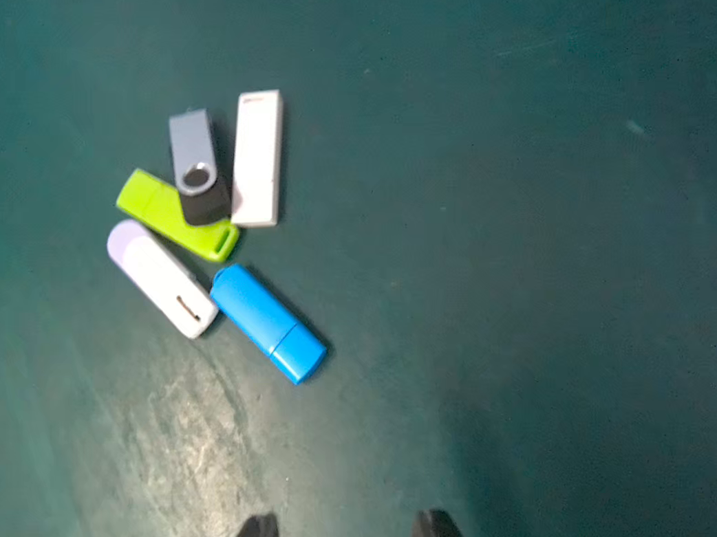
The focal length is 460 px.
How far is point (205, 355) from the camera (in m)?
0.19
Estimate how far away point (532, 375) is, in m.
0.16
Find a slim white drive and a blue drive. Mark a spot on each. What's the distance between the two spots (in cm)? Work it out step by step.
Slim white drive: at (140, 256), depth ≈ 19.2 cm
Blue drive: at (241, 296), depth ≈ 17.9 cm
Difference in the image plane ≈ 4.7 cm
Depth difference = 19.2 − 17.9 = 1.3 cm
Total distance = √(difference in the image plane² + depth difference²) = √(4.7² + 1.3²) = 4.9 cm
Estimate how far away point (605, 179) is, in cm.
17.5
